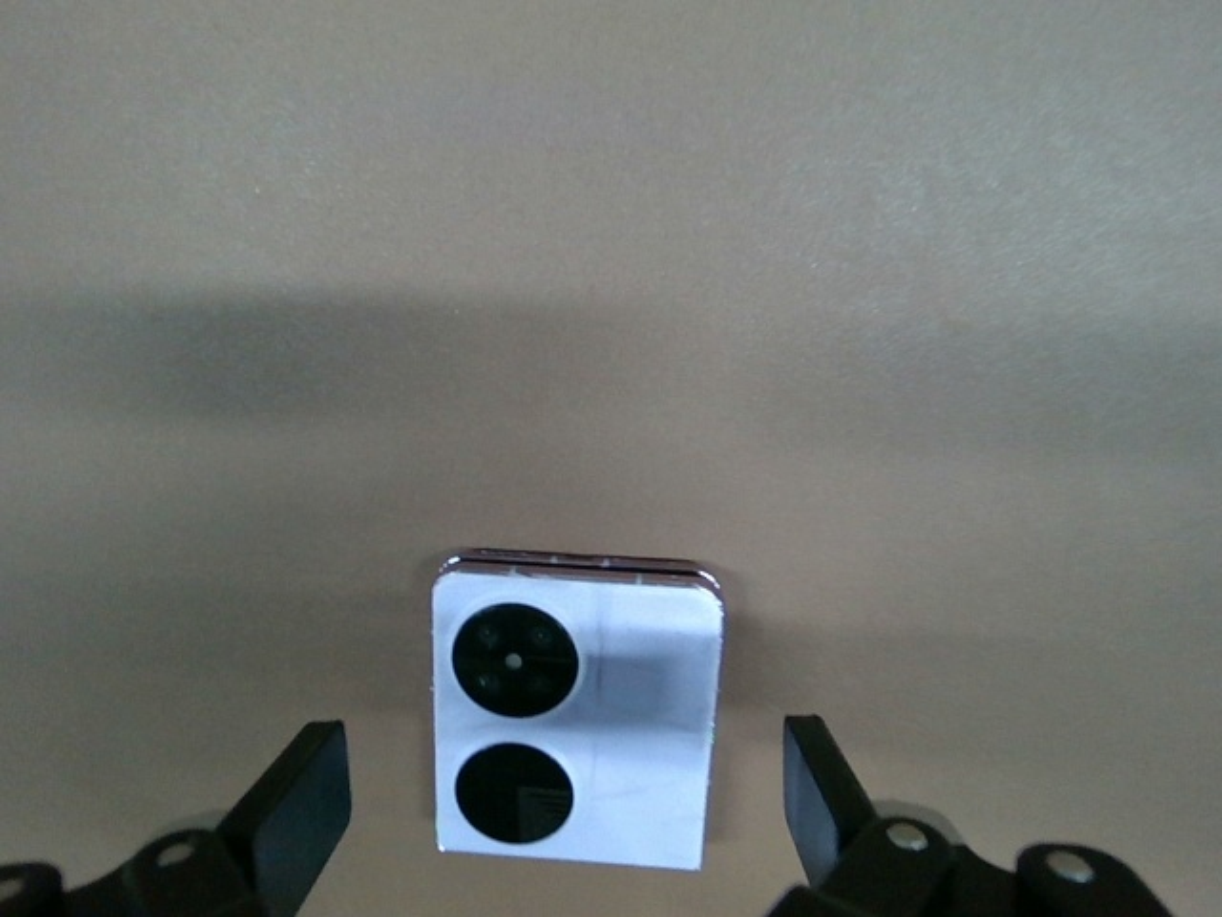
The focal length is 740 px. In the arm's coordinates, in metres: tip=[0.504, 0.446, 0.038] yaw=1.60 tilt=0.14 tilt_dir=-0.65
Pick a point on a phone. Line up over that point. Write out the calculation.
Phone: pixel (575, 711)
Spot straight below the gripper: (578, 684)
Gap right in the image ≈ -0.001 m
Gap up in the image ≈ -0.008 m
Image right, in the arm's axes = (cos(yaw), sin(yaw)) = (cos(1.60), sin(1.60)) = (-0.029, 1.000)
Image up, in the arm's axes = (-sin(yaw), cos(yaw)) = (-1.000, -0.029)
Move = gap right * image right + gap up * image up = -0.001 * (-0.029, 1.000) + (-0.008) * (-1.000, -0.029) = (0.008, -0.001) m
New position = tip + move = (0.504, 0.446) + (0.008, -0.001) = (0.512, 0.445) m
Distance to move = sqrt(0.008^2 + (-0.001)^2) = 0.008 m
Lined up before moving (within 0.02 m)? 0.008 < 0.02, so yes
